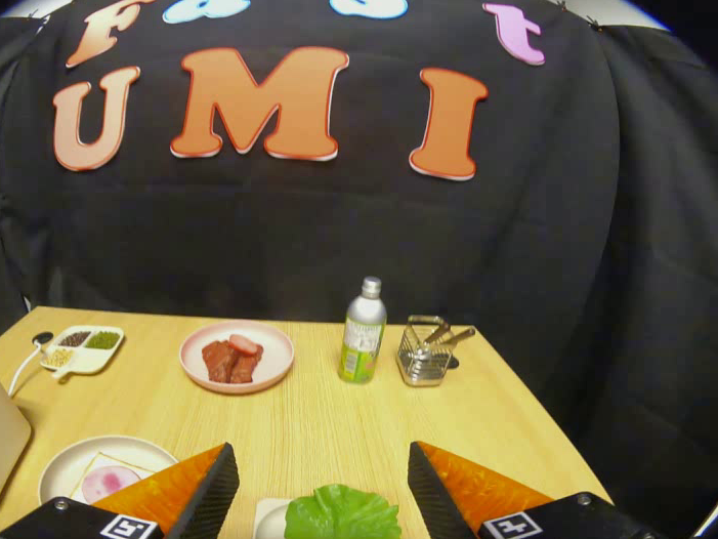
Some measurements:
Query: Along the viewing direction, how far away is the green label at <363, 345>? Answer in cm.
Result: The camera is 52.6 centimeters from the green label at <363, 345>.
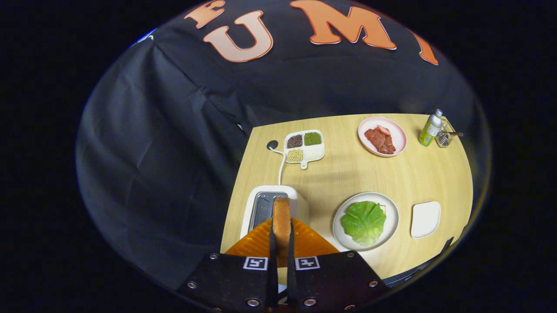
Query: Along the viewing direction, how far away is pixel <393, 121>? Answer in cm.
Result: The camera is 49.4 centimeters from pixel <393, 121>.
